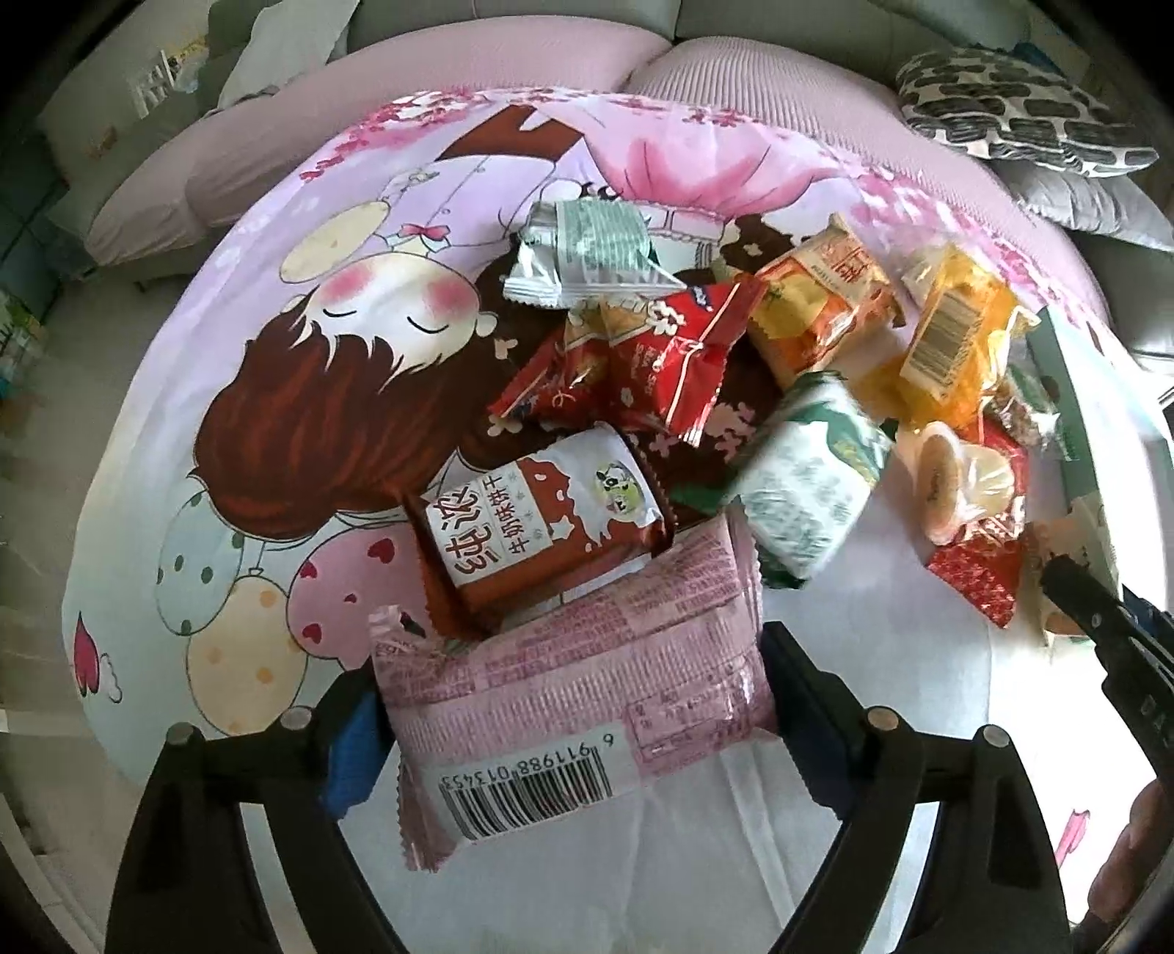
### Suppose the green biscuit pack near [808, 485] is dragged straight away from the pink packet near [580, 676]. Which way does it move in the camera's view, left or right?
1) right
2) left
1) right

### Seen from the camera, does reaching the green biscuit pack near [808, 485] from its right put the hand between the brown milk-biscuit packet near [536, 525] and the green biscuit pack near [808, 485]?
1) no
2) yes
1) no

### Would the pink packet near [580, 676] need a longer hook than the green biscuit pack near [808, 485] to pull it in to the camera?
1) no
2) yes
1) no

